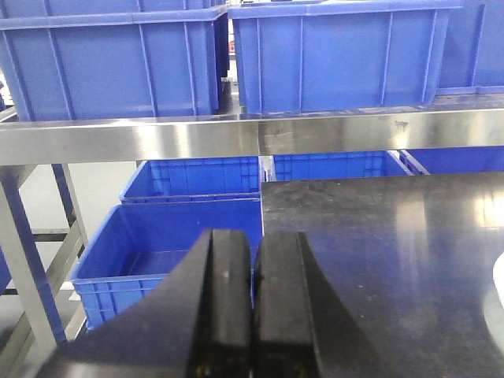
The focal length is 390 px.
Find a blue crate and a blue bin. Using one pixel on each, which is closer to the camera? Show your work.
Blue crate: at (310, 55), depth ≈ 62.8 cm
Blue bin: at (142, 240), depth ≈ 110.6 cm
Depths: 62.8 < 110.6
Closer: blue crate
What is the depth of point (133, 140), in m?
0.59
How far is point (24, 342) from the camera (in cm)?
110.8
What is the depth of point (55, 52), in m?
0.58
